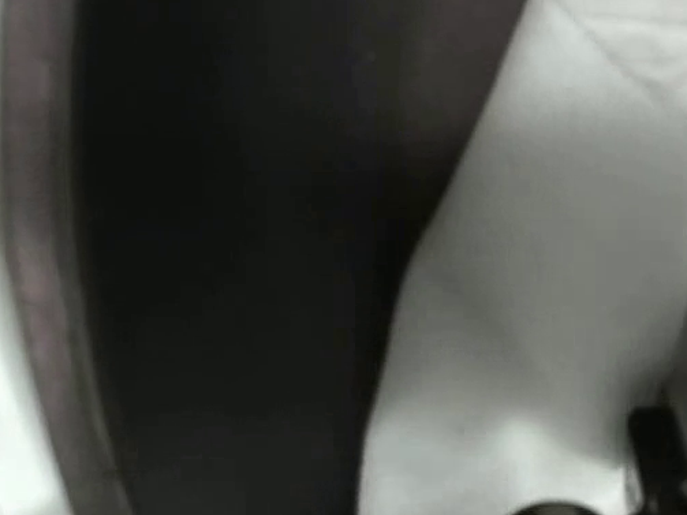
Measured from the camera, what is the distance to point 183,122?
0.146m

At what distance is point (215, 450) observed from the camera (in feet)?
0.511

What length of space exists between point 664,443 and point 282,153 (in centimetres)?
7.3

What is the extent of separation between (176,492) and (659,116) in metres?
0.090

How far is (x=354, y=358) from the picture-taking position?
17.4 centimetres

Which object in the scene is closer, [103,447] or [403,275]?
[103,447]

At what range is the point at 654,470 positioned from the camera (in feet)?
0.450

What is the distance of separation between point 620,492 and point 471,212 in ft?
0.168

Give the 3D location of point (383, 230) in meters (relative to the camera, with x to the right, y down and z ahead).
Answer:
(0.007, -0.004, 0.170)

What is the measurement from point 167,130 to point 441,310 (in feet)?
0.163

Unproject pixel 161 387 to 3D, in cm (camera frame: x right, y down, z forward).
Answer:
(-2.5, 1.8, 14.7)

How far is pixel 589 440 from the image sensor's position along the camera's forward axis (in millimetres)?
155

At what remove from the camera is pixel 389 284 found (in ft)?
0.564

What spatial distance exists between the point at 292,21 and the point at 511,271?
49mm

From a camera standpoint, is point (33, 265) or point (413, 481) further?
point (413, 481)

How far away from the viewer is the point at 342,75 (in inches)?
6.37

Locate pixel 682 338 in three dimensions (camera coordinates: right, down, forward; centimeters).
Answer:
(5.2, 1.2, 15.0)

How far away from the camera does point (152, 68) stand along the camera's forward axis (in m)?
0.141

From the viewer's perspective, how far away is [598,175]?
0.496 ft

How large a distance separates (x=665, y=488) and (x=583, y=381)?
3.0 cm

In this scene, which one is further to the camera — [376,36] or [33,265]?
[376,36]
